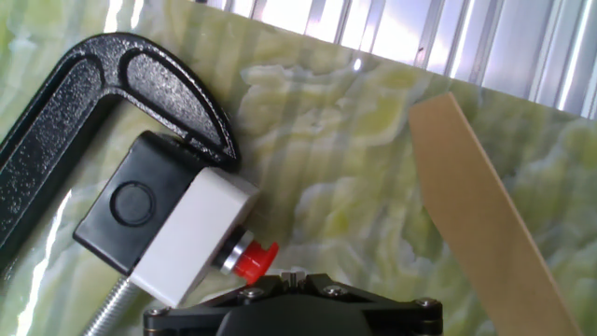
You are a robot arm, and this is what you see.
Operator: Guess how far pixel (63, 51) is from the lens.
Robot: approximately 292mm
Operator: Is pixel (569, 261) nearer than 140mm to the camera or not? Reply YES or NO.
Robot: NO
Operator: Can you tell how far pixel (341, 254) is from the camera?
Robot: approximately 294mm
